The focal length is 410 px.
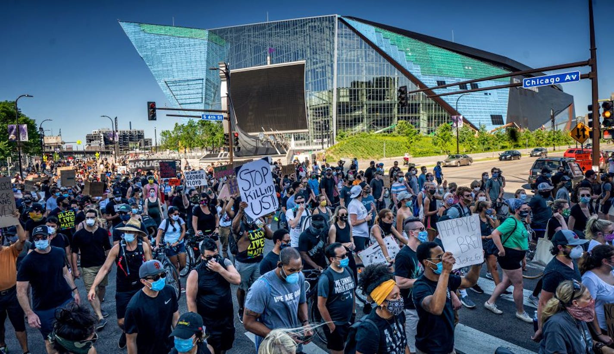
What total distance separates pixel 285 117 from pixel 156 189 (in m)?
58.0

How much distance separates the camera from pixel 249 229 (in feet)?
20.4

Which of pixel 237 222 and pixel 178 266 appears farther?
pixel 178 266

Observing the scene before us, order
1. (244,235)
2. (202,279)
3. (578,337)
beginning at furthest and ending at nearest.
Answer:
1. (244,235)
2. (202,279)
3. (578,337)

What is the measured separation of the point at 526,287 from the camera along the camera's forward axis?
7.65 metres

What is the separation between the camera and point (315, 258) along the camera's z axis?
19.9 feet

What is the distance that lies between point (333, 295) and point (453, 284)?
49.0 inches

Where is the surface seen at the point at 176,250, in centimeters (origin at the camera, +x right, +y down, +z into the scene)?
(-261, 146, 812)

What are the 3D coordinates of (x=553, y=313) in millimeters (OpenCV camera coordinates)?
(2033, 1126, 3354)

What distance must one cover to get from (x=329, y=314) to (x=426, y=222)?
5.85m

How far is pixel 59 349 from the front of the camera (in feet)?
10.5

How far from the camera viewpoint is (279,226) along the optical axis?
490 inches

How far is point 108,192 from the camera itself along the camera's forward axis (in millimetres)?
15797

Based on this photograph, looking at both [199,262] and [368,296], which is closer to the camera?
[368,296]

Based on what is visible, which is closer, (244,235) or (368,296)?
(368,296)

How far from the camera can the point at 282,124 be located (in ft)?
228

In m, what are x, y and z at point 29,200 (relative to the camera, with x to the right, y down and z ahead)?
(-7.94, 0.66, 11.62)

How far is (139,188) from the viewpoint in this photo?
13.3 metres

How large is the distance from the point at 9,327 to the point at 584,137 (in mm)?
18764

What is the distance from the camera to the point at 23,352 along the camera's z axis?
5492 millimetres

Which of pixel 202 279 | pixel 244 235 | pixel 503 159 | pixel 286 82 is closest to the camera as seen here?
pixel 202 279

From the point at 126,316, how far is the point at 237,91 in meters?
69.0

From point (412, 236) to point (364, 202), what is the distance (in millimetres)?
4792
